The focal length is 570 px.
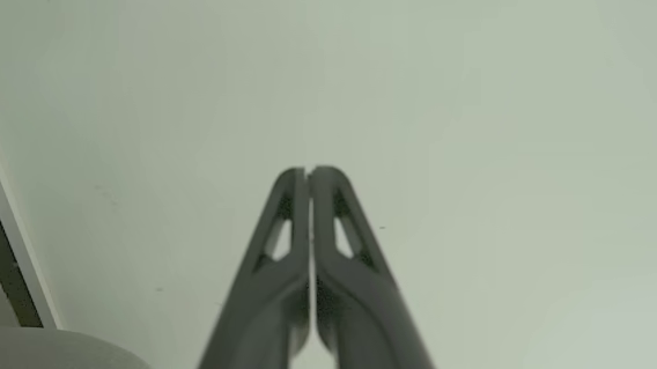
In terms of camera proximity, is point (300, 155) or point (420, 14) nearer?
point (420, 14)

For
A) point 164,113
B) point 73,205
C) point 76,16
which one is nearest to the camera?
point 76,16

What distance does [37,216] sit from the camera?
0.807 m

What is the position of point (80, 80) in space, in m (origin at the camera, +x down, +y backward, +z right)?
(-0.128, -0.669, -0.305)

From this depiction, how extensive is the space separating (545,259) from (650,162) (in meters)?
0.205

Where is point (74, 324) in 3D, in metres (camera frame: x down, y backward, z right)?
(0.240, -0.959, -0.435)

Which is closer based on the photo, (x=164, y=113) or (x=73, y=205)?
(x=164, y=113)

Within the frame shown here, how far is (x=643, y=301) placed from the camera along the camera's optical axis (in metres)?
0.920

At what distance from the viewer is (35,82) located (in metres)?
0.670

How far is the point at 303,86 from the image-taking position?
2.225ft

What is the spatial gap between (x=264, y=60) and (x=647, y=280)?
67.5 centimetres

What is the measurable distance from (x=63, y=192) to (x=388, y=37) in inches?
19.68

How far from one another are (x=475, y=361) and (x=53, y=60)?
2.719ft

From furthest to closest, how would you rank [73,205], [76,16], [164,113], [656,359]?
[656,359] → [73,205] → [164,113] → [76,16]

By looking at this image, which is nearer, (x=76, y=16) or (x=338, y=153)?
(x=76, y=16)

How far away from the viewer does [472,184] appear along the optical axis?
77.5 centimetres

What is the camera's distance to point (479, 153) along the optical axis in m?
0.743

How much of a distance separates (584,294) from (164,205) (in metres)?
0.658

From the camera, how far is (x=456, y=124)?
2.348ft

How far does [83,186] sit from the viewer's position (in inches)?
30.38

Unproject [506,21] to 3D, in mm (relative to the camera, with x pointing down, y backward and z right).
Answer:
(-185, -632, 200)

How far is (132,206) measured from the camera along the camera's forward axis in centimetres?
79.6

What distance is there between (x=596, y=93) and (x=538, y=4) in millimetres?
145
